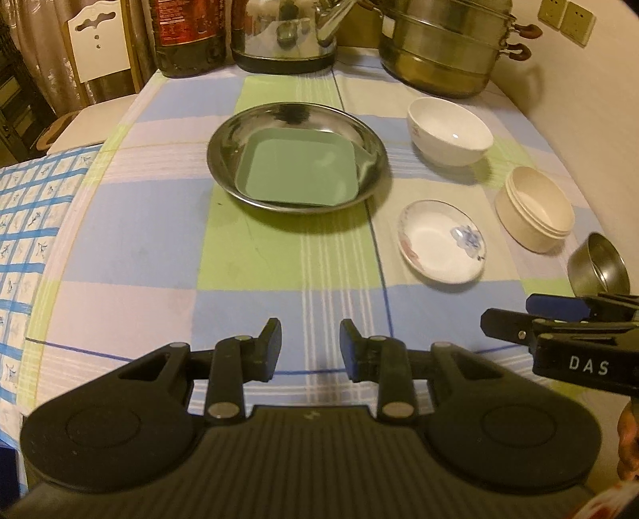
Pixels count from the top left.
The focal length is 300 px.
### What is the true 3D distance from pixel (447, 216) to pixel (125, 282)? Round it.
About 35 cm.

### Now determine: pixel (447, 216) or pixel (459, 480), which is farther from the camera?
Pixel (447, 216).

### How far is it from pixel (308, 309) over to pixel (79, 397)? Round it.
About 22 cm.

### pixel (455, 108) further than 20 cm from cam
Yes.

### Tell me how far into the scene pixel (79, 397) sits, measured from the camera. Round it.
About 5 cm.

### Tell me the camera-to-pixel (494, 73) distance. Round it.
About 61 cm.

